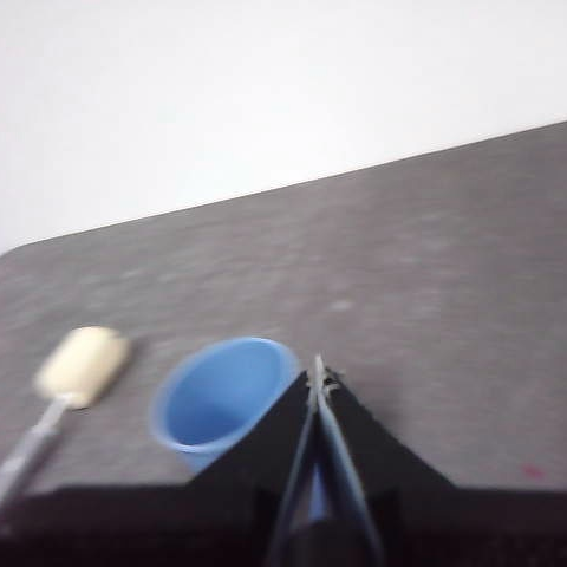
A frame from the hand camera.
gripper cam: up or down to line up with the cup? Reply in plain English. In the camera picture, the jaws need to travel toward the cup by going down.
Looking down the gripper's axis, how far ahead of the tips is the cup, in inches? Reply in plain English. Measured along the approach axis, the fingertips are short of the cup by 6.8 inches.
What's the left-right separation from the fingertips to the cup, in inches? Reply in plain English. The TCP must translate sideways to align with the cup, by 2.5 inches left.
